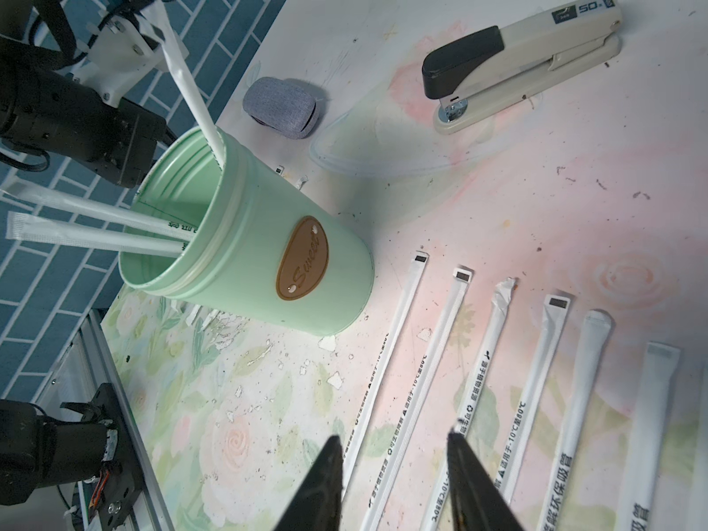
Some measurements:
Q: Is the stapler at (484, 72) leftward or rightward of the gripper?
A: right
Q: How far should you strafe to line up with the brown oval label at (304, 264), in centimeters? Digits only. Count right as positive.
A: -5.9
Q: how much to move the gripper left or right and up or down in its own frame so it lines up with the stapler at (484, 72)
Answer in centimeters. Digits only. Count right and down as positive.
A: [7.9, -11.8]
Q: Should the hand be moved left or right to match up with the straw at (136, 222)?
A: left
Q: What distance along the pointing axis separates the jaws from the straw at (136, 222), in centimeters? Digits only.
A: 12.1
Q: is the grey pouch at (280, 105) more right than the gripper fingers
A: No.
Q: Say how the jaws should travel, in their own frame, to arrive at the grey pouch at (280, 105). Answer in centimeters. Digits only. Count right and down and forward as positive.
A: [-14.7, -9.9, 39.4]
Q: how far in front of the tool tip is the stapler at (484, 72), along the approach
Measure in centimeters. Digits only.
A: 23.0
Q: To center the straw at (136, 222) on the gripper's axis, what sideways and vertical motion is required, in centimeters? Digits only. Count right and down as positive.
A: [-16.2, -3.1]
